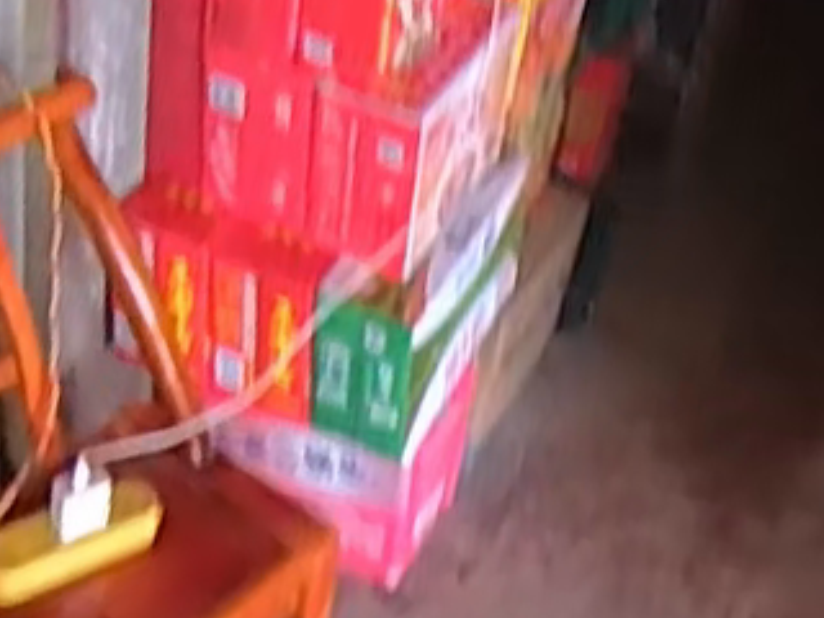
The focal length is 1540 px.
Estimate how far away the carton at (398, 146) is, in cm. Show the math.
Edges: (514, 19), (307, 238)
Physical size ≈ 31.8 cm
Size in pixels = sqrt((514 - 307)^2 + (238 - 19)^2) = 301 px
Distance from the camera = focal length * physical size / size in pixels = 1540 * 31.8 / 301 = 162.7 cm
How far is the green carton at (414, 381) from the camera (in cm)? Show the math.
Edges: (510, 231), (367, 451)
Physical size ≈ 29.3 cm
Size in pixels = sqrt((510 - 367)^2 + (451 - 231)^2) = 262 px
Distance from the camera = focal length * physical size / size in pixels = 1540 * 29.3 / 262 = 172.2 cm
